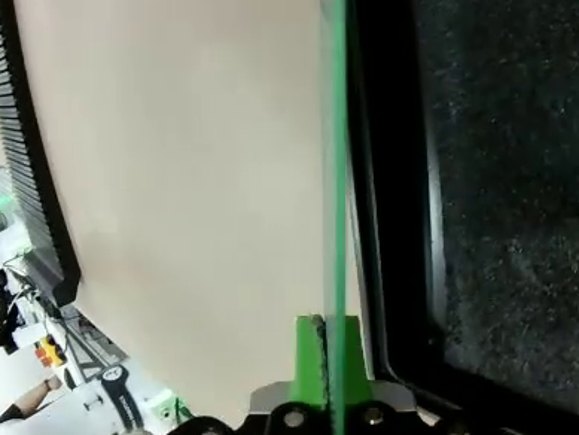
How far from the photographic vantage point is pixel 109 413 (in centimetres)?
86.5

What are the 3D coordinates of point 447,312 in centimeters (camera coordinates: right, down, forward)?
(6.3, 3.8, 20.7)

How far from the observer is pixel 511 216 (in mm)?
171

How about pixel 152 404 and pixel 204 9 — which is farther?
pixel 152 404

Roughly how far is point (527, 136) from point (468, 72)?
2.9 centimetres

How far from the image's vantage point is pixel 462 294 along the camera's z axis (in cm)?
19.8

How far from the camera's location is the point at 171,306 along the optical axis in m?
0.472

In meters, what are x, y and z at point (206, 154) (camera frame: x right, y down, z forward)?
(-0.052, -0.039, 0.331)

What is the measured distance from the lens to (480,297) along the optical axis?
192 mm

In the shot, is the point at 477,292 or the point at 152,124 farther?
the point at 152,124

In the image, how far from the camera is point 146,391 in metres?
0.897

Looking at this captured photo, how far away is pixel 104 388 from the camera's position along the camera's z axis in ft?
2.900

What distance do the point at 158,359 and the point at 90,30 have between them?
35.5 cm

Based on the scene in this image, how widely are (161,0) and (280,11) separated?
113 mm

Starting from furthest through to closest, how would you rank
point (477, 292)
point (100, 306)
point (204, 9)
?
1. point (100, 306)
2. point (204, 9)
3. point (477, 292)

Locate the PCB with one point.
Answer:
(335, 191)

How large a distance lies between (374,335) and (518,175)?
8.9 cm

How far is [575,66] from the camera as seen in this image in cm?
13.6
